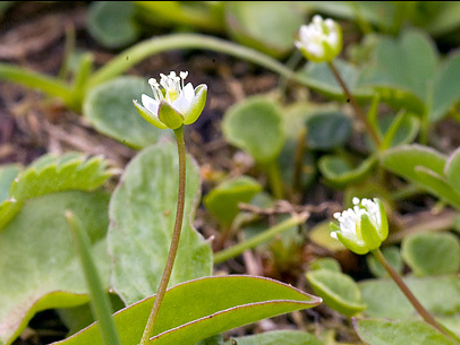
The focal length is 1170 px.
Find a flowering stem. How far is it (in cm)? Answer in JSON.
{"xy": [410, 294], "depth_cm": 11.3}
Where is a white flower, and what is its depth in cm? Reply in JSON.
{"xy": [172, 102], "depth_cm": 9.7}
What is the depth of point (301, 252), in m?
0.13
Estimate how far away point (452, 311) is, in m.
0.12
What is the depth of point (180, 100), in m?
0.10
